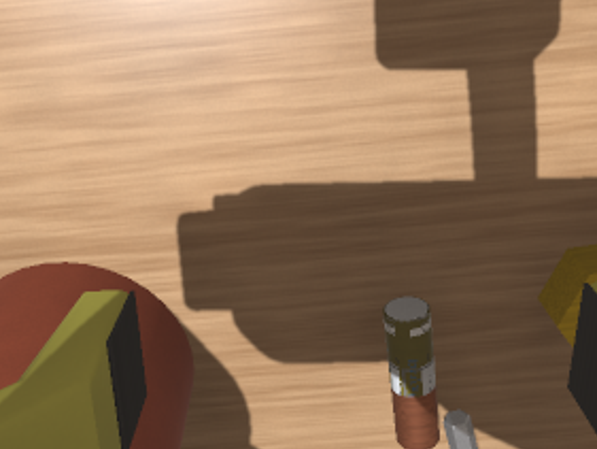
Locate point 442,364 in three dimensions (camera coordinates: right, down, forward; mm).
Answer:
(48, 46, 222)

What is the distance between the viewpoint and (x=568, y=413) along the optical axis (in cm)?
23.1

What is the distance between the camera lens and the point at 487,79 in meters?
0.184

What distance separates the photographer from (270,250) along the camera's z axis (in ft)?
0.669

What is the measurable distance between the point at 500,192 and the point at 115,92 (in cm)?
11.3

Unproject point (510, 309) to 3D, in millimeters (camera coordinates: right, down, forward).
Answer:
(67, 27, 214)

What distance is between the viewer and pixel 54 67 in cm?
18.1

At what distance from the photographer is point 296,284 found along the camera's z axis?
0.209 meters

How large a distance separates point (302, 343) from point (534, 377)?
78 millimetres

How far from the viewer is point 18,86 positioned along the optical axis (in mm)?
183

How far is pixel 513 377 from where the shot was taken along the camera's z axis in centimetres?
22.5

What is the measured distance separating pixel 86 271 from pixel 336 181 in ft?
0.260

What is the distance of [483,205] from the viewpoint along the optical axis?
0.199 meters
